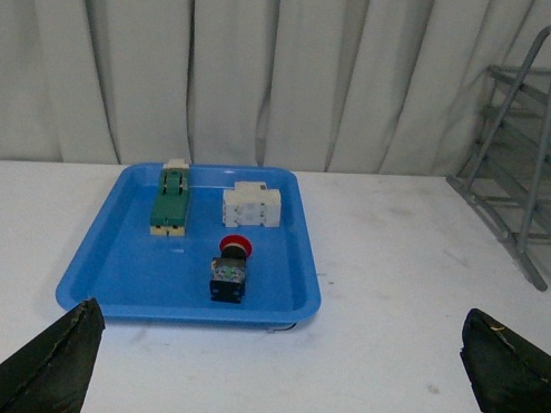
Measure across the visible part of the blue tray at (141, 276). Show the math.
Real size ≈ 25.8 cm
Edge pixels: (85, 238), (310, 249)
Size in the image = √((310 − 85)² + (249 − 238)²) = 225 px
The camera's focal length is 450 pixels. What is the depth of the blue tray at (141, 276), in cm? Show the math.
Depth = focal length × real size ÷ size in the image = 450 × 25.8 ÷ 225 = 51.6 cm
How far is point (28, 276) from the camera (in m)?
0.500
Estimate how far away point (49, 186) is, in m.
0.678
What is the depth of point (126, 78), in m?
0.642
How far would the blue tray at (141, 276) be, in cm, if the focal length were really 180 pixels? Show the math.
Depth = focal length × real size ÷ size in the image = 180 × 25.8 ÷ 225 = 20.6 cm
